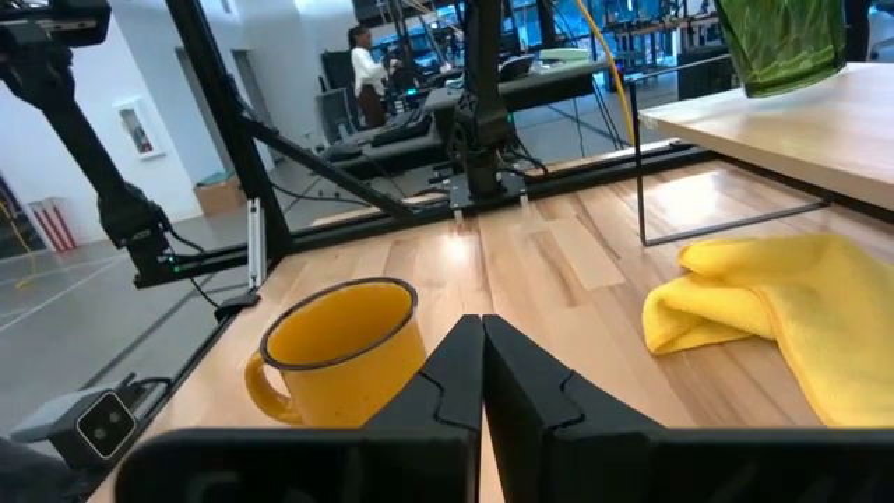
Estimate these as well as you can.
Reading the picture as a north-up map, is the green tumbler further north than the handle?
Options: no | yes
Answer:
yes
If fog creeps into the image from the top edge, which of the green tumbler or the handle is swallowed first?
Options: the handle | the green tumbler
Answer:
the green tumbler
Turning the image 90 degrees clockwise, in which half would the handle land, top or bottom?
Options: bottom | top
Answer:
top
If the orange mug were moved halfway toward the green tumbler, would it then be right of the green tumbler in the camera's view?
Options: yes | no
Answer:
no
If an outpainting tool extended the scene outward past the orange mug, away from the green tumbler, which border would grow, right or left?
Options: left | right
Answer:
left
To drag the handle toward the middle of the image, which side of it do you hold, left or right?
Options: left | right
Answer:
right
